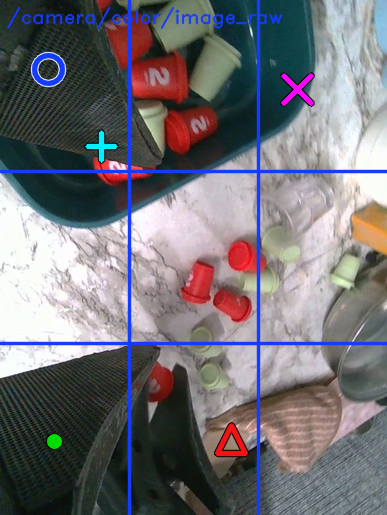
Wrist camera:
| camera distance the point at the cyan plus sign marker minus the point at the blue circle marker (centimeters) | 5 |
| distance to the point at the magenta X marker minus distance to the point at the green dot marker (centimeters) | 19 |
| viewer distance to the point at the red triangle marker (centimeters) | 57 |
